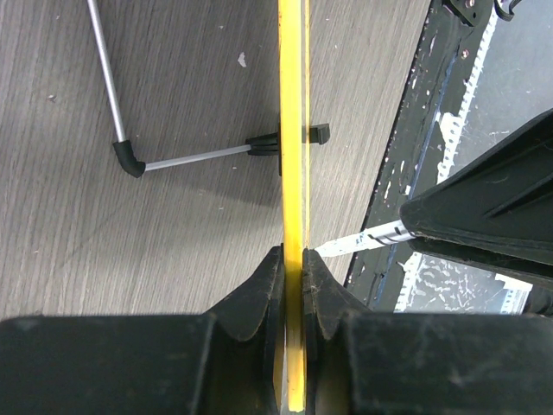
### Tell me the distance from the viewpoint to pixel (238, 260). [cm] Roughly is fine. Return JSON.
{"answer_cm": 33}

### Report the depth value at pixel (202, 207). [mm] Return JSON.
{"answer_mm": 299}

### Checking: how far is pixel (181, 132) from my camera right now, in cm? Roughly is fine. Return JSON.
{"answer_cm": 27}

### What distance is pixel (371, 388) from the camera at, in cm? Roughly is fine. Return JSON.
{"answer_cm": 3}

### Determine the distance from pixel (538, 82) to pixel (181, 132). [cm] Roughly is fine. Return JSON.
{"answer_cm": 58}

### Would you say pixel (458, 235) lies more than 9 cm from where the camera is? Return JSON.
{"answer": true}

